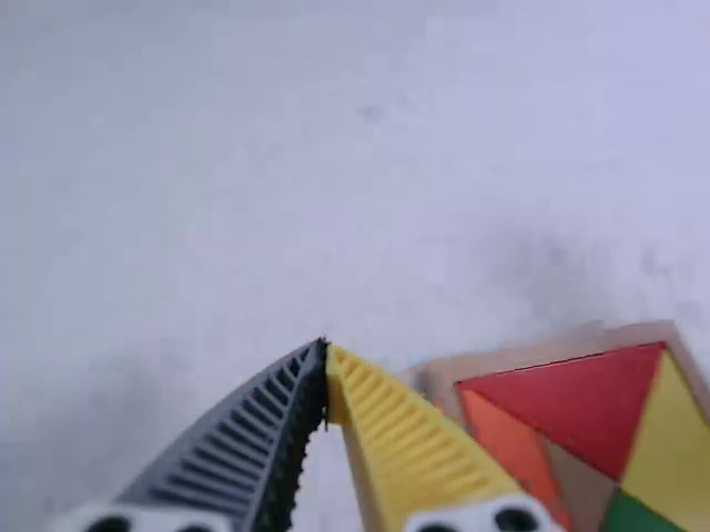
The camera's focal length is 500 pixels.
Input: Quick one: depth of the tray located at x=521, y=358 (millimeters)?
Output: Depth: 222mm.
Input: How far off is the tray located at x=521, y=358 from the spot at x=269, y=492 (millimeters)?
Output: Looks like 165mm.
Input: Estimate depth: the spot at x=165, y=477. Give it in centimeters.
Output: Roughly 8.3cm.
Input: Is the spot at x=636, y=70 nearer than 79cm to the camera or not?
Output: Yes
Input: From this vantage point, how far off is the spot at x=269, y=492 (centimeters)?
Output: 8.3cm from the camera.
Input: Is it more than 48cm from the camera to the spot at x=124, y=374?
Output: No
